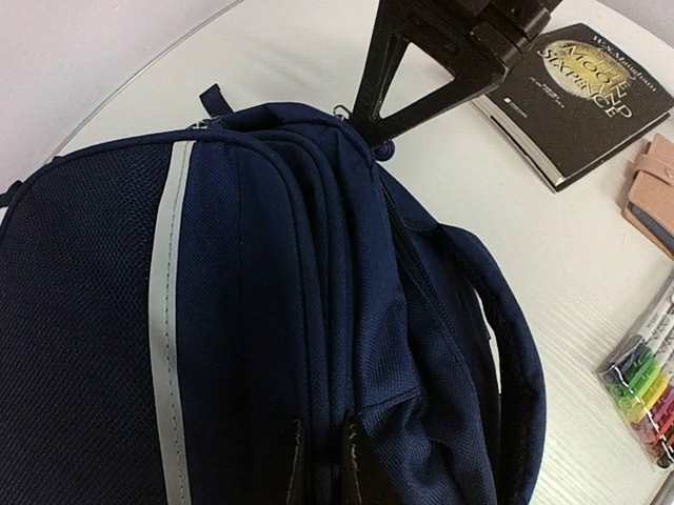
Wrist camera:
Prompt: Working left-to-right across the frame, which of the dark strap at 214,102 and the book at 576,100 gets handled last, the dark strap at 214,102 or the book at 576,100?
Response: the book

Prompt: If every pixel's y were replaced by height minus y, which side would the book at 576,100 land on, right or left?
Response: right

